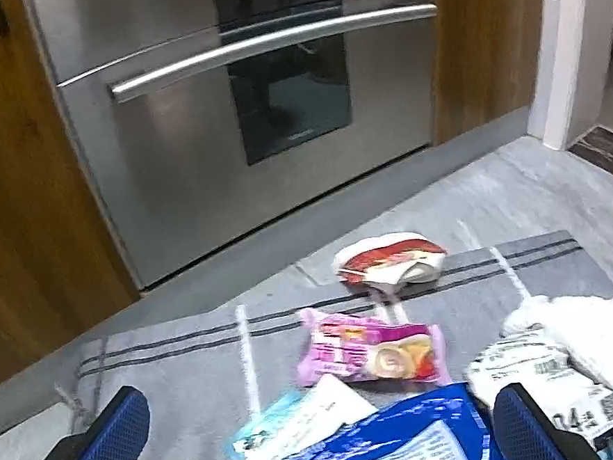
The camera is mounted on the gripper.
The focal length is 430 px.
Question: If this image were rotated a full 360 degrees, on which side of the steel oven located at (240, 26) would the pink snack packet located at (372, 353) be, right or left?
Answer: right

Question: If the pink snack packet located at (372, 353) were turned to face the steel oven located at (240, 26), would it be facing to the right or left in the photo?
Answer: left

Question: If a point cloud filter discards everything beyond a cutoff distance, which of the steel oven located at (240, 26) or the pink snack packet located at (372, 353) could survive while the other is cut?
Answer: the pink snack packet

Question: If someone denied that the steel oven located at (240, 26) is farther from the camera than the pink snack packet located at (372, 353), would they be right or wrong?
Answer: wrong

